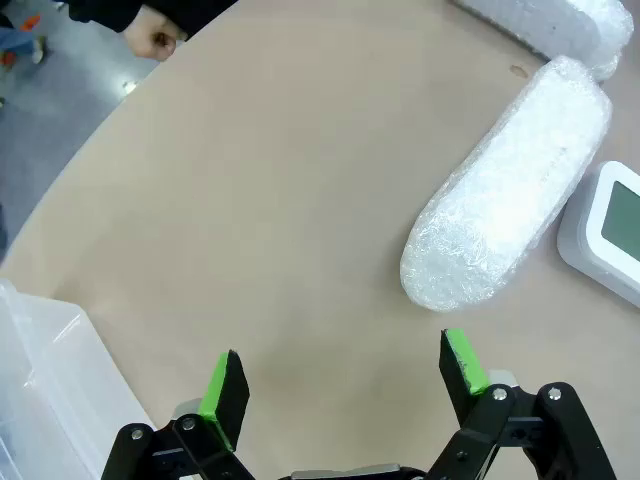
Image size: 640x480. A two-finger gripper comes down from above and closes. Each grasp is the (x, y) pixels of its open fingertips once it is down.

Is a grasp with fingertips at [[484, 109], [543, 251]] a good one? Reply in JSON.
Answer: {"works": true}

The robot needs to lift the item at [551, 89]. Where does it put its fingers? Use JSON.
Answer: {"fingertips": [[462, 136], [561, 227]]}

